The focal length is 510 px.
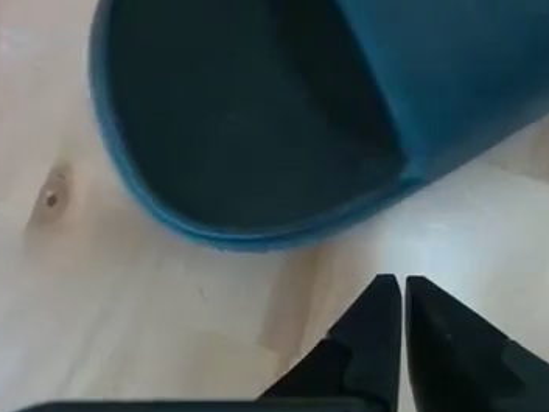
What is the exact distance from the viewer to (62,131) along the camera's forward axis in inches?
5.58

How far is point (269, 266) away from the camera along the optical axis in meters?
0.13

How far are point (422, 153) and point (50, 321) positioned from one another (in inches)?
3.95

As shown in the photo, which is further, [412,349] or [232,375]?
[232,375]

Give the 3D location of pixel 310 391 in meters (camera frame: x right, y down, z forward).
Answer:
(0.004, 0.022, 0.059)

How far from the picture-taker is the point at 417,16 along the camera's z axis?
0.320ft

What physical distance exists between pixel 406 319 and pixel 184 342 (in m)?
0.06

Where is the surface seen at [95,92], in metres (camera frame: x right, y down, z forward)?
(-0.042, -0.027, 0.128)

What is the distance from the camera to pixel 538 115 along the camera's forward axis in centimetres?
11.7

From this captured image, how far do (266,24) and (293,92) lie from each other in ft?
0.06

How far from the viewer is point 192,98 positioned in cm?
12.7

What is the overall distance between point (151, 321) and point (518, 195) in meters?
0.10

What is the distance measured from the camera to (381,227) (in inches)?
5.15

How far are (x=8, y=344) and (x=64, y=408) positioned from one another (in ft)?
0.37

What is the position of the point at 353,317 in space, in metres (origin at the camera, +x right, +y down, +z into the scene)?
(0.013, 0.018, 0.081)

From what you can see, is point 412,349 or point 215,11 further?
point 215,11

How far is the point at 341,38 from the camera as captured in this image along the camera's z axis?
125 mm

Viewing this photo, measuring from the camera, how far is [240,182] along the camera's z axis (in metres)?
0.12

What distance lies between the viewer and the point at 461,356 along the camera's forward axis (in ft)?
0.21

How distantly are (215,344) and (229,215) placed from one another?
0.04 meters

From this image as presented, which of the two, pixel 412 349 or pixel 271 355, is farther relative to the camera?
pixel 271 355
